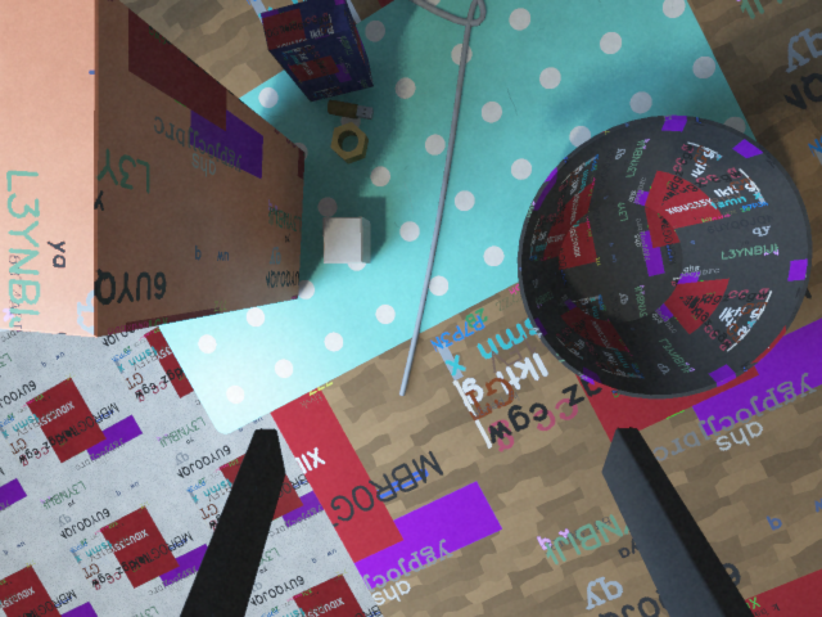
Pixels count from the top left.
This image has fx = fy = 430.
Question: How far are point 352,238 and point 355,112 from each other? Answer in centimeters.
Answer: 10.2

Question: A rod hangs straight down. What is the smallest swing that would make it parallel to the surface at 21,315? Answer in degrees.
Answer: 90

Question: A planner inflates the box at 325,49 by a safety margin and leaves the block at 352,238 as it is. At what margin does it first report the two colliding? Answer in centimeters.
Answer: 9.8

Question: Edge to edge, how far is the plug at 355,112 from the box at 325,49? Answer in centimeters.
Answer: 0.5

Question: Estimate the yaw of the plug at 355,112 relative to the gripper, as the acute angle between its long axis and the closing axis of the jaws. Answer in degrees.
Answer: 11

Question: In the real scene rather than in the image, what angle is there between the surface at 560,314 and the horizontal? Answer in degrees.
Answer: 58

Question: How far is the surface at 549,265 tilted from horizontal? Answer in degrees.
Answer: 58

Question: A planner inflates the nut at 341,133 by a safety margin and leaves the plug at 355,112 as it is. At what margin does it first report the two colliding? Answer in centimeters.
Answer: 0.5

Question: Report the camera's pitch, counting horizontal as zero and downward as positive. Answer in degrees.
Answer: 83

